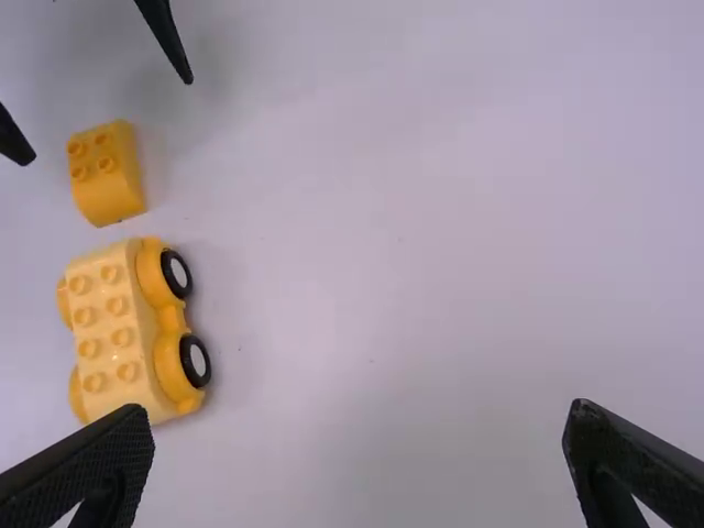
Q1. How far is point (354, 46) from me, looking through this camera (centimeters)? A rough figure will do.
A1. The camera is 27 centimeters from point (354, 46).

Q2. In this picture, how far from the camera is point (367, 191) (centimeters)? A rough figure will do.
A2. 25 centimeters, roughly.

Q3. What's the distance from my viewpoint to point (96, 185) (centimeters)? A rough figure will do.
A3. Around 24 centimeters.

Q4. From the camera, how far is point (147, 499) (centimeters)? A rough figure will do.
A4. 22 centimeters, roughly.

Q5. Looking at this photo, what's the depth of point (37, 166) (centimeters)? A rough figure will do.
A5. It's about 27 centimeters away.

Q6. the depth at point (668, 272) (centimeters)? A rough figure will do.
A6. Depth: 22 centimeters.

